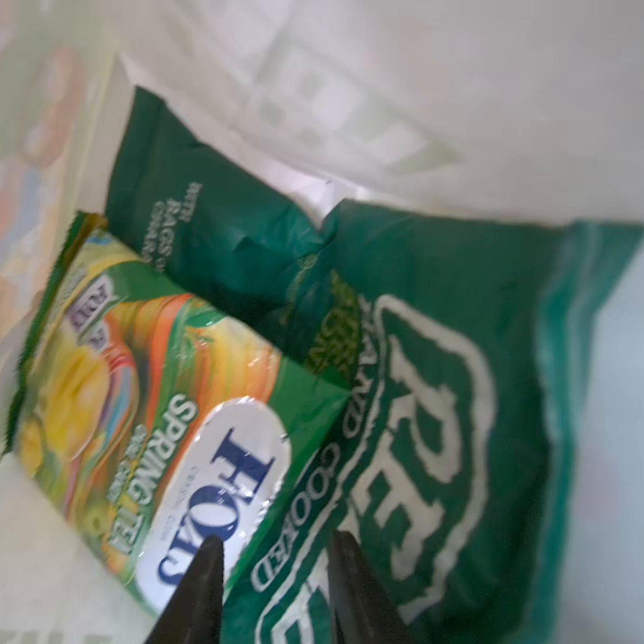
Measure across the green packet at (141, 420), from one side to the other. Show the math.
Physical size ≈ 12.1 cm
Edges: (70, 523), (219, 311)
Size in the image = √((219 − 70)² + (523 − 311)²) = 259 px
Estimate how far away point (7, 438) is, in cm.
20.7
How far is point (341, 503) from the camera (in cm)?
13.0
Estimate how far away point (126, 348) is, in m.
0.159
